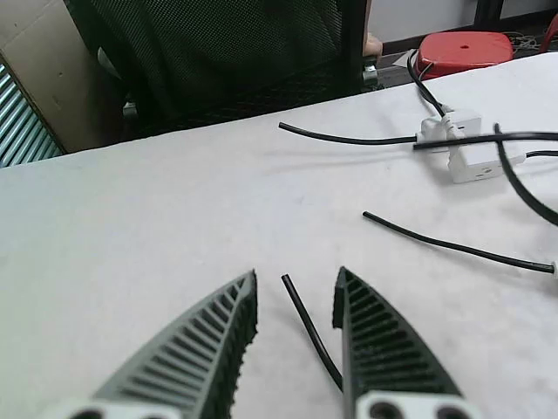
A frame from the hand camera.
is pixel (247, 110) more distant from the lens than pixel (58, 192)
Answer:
yep
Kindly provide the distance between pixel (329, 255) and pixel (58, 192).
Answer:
approximately 11.6 inches
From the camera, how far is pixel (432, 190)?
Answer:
approximately 12.9 inches
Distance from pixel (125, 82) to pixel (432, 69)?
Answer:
approximately 35.4 inches
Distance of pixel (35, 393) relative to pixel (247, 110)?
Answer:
approximately 22.9 inches
